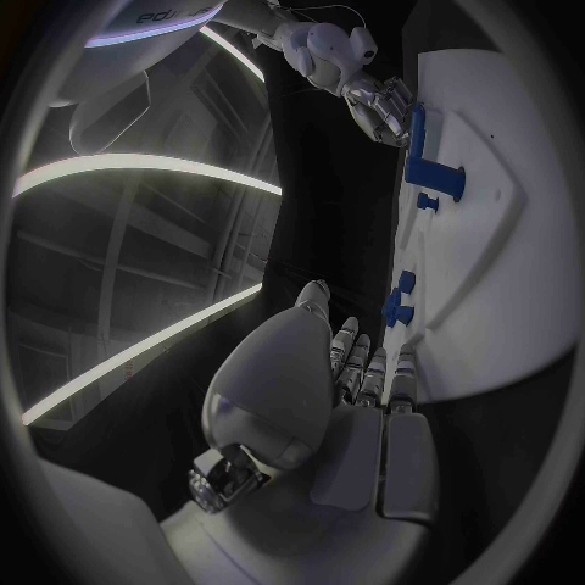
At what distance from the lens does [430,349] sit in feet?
0.312

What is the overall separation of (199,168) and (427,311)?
6.233 feet

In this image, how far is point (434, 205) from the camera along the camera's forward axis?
0.104m

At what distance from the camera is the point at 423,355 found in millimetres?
106

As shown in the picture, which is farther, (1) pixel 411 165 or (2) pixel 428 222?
(2) pixel 428 222

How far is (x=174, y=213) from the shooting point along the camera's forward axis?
1.764 metres

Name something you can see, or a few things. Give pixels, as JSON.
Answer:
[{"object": "block", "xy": [417, 133]}]

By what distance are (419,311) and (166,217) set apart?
2.481 metres

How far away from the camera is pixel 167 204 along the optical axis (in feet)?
5.379

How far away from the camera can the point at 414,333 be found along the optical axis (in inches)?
4.70

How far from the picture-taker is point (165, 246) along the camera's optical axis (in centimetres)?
175.7

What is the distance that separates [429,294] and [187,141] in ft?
8.980

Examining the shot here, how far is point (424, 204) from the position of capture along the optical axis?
10.7 centimetres

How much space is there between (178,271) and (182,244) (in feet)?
1.025

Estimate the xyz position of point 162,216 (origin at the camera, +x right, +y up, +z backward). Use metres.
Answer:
(-1.680, 0.787, -1.627)

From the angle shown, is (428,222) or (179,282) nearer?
(428,222)

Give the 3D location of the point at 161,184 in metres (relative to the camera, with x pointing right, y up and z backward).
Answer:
(-1.655, 1.086, -1.491)

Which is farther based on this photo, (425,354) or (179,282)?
(179,282)
